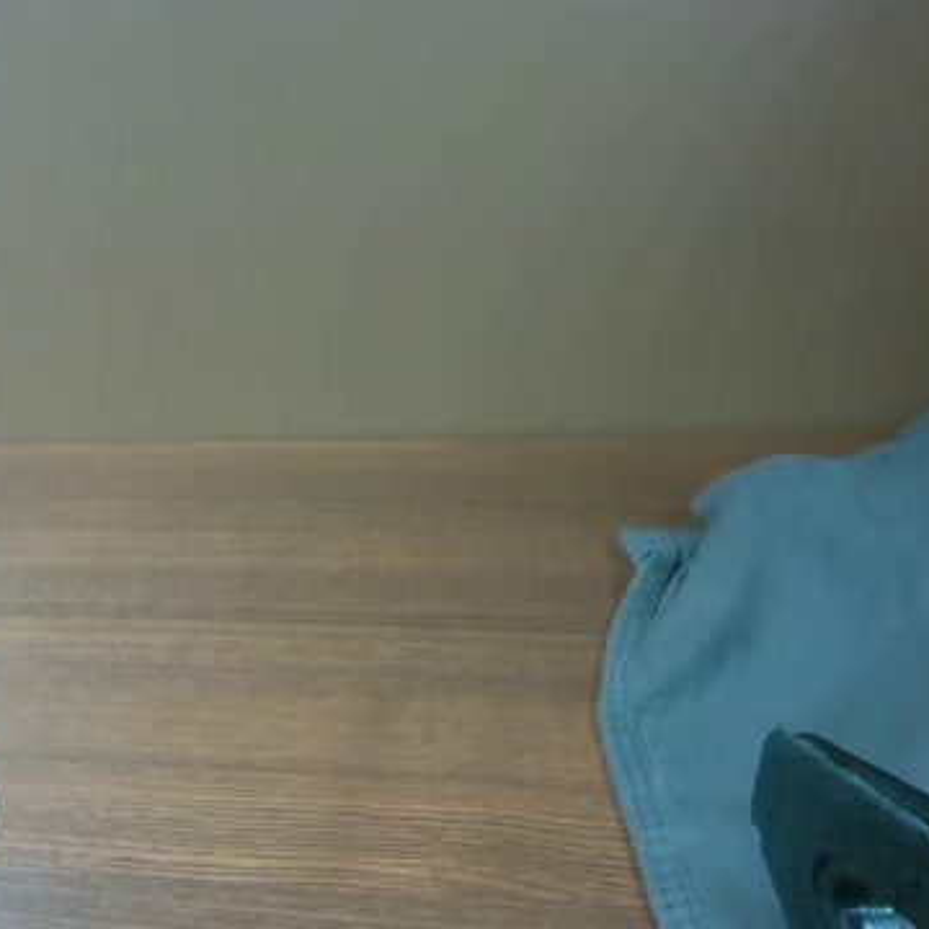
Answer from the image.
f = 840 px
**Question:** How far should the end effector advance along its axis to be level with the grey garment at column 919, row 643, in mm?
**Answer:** 193

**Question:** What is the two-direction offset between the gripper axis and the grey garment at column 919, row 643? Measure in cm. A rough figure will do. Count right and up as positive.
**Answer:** (+21, -13)

